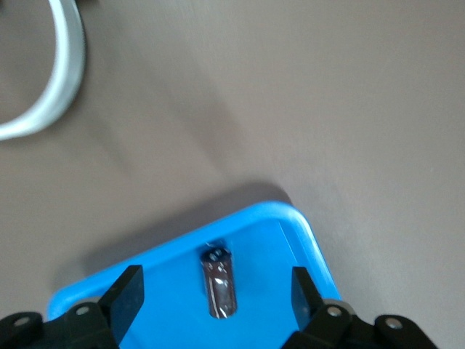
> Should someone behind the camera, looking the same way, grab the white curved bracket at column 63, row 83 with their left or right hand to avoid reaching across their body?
left
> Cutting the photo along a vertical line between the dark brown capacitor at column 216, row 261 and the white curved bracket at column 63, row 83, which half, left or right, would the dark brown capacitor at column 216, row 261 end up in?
right
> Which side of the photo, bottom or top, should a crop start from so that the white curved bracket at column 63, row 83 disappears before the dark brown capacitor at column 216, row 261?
top
